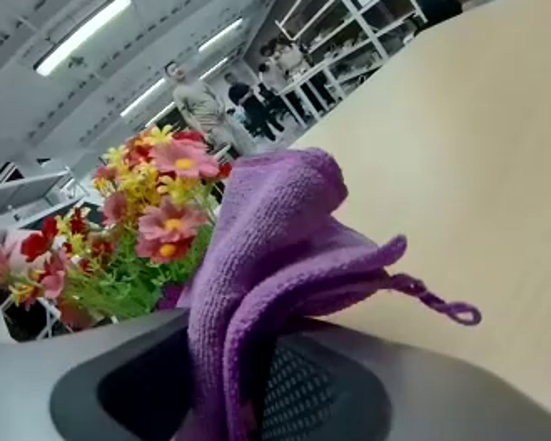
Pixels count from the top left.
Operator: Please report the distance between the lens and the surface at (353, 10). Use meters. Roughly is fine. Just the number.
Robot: 3.2
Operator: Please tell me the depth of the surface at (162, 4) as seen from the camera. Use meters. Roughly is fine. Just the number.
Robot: 2.7
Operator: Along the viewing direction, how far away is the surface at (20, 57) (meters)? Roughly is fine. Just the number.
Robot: 1.5
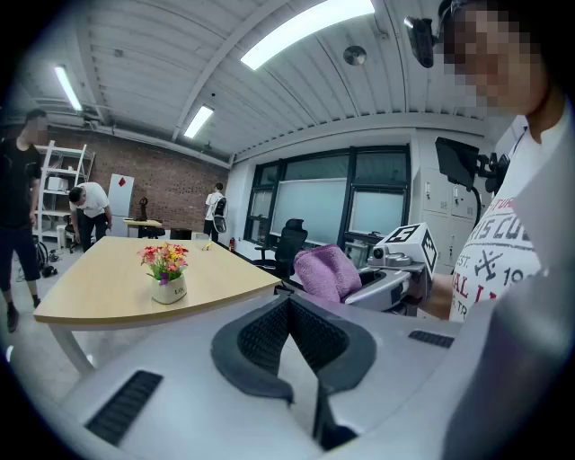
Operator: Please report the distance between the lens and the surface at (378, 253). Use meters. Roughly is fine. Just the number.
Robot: 0.2
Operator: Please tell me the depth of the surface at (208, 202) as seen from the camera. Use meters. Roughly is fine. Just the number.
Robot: 3.0
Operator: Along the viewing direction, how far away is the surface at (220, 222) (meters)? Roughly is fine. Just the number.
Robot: 3.2
